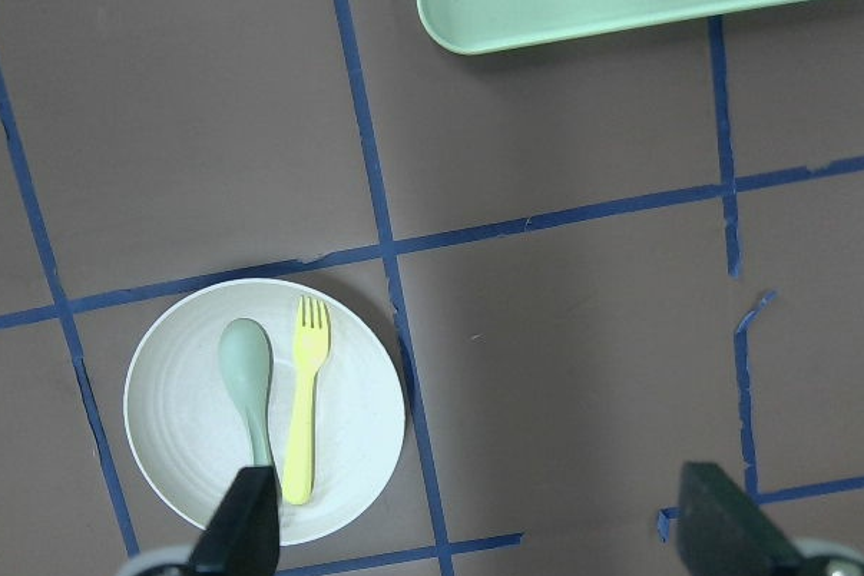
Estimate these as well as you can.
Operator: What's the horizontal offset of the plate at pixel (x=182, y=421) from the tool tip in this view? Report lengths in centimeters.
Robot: 20.2 to the left
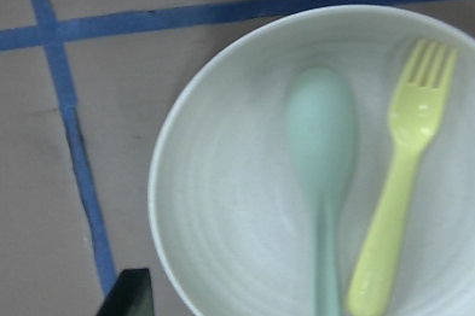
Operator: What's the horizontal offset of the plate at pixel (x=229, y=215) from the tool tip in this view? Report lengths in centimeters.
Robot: 4.3 to the left
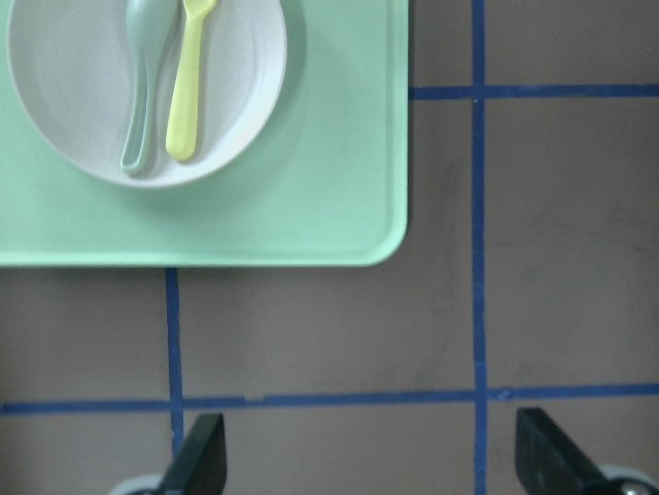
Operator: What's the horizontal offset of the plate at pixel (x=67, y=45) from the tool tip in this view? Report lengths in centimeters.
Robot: 21.3 to the left
